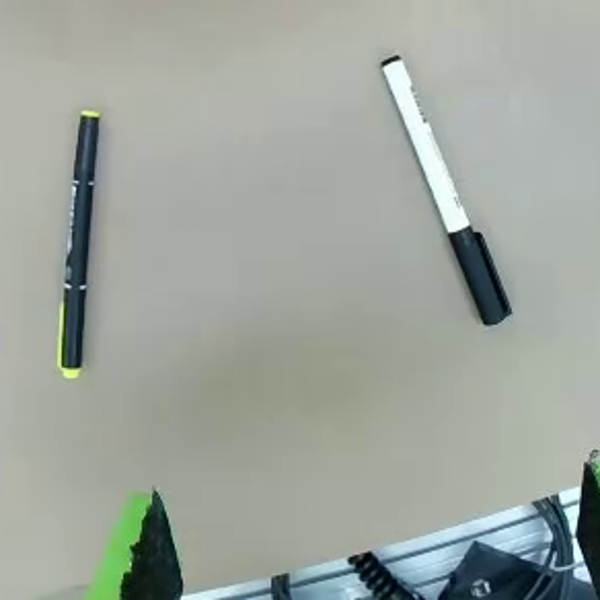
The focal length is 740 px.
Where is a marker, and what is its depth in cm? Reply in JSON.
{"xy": [467, 243], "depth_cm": 35.1}
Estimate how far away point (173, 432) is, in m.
0.373
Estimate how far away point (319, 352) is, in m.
0.367
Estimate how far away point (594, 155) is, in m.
0.353
